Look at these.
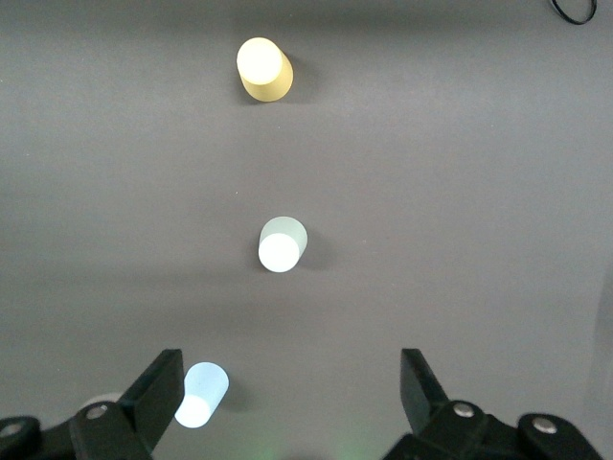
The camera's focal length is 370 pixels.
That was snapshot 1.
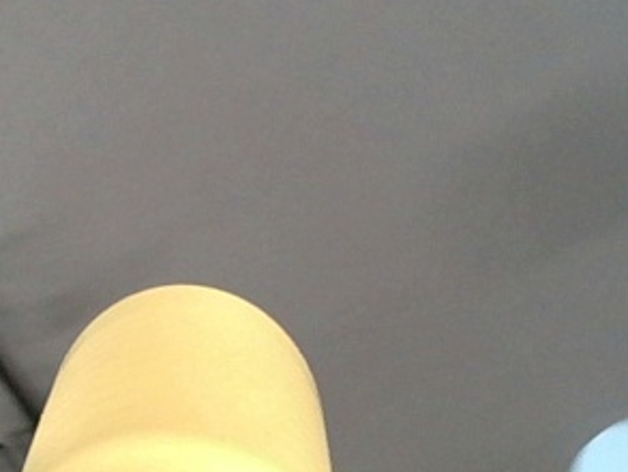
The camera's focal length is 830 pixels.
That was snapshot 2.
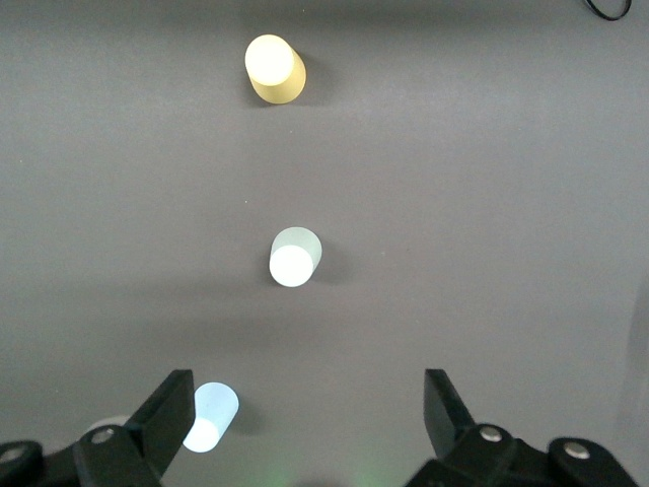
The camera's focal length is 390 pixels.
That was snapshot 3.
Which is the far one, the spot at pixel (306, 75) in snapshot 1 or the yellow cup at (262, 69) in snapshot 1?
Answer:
The spot at pixel (306, 75) in snapshot 1 is further away.
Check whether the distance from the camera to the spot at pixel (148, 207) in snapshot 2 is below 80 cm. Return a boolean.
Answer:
true
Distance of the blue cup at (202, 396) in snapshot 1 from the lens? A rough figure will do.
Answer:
57 cm, roughly.
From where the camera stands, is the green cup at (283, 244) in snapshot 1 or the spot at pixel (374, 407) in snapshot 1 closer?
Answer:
The green cup at (283, 244) in snapshot 1 is closer to the camera.
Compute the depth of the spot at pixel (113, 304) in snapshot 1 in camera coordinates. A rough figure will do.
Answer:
Depth: 62 cm.
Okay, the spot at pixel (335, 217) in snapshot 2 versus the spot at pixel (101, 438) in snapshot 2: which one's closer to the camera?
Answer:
That's the spot at pixel (101, 438) in snapshot 2.
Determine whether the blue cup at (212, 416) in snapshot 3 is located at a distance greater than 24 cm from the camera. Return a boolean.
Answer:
true
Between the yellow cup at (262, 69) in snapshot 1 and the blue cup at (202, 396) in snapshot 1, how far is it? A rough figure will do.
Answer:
Looks like 48 cm.
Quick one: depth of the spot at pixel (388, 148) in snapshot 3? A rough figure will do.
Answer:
I'd estimate 56 cm.
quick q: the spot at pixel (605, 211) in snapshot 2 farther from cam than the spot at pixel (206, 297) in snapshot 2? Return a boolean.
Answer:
true
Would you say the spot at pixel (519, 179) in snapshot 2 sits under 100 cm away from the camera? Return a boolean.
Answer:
true
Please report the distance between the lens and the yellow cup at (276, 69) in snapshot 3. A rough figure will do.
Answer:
It's about 46 cm away.
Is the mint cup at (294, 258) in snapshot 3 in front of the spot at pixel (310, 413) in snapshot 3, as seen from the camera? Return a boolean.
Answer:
true
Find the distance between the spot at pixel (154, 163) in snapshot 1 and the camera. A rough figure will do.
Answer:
About 57 cm from the camera.
